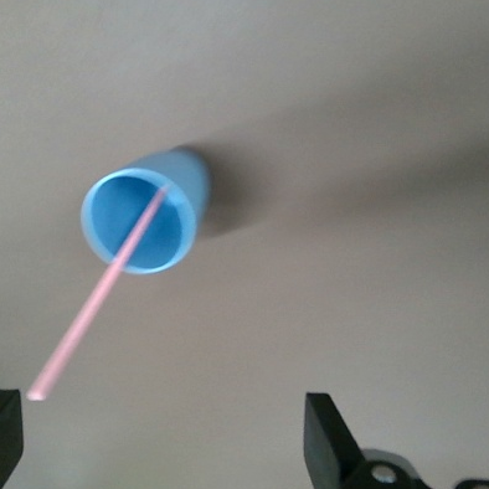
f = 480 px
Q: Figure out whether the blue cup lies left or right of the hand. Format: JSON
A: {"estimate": "left"}
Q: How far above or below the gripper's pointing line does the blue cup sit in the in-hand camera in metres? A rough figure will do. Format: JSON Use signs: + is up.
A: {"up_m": 0.05}
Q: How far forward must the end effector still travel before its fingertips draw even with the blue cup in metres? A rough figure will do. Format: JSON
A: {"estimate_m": 0.22}
